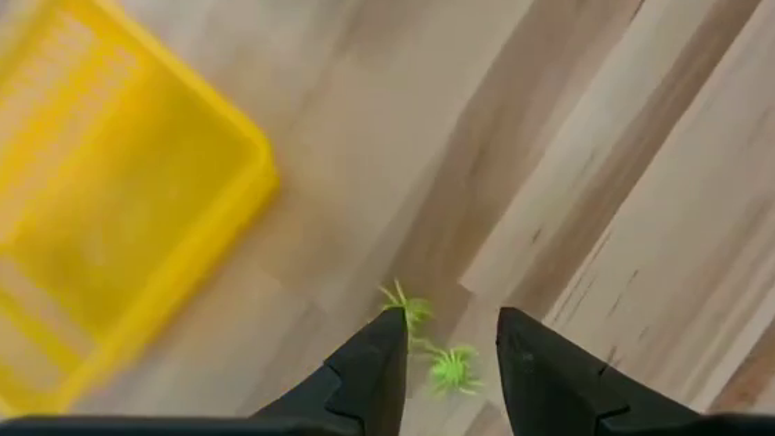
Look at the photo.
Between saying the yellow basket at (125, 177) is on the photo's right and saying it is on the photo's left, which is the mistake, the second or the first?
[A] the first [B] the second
A

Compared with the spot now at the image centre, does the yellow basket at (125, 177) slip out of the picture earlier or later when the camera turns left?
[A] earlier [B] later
B

